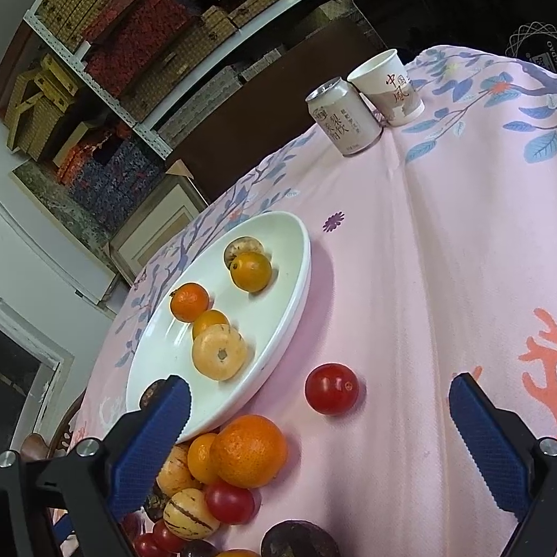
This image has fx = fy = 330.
If the robot grabbed the red tomato @ <332, 388> when it meant to grab the large orange @ <248, 451>, did it err to the left or right? -> right
Which way would a fan aimed from the large orange @ <248, 451> at the paper cup push the air, right or left as seen by the camera? -> right
If pixel size alone were used to judge real size, would that method overestimate or underestimate the red tomato @ <332, 388> relative to the paper cup? -> overestimate
Suppose the picture is shown in a mirror. Does the paper cup then appear on the left? -> yes
With equal real widths, which would appear wider in the image: the red tomato @ <332, 388> or the paper cup? -> the red tomato
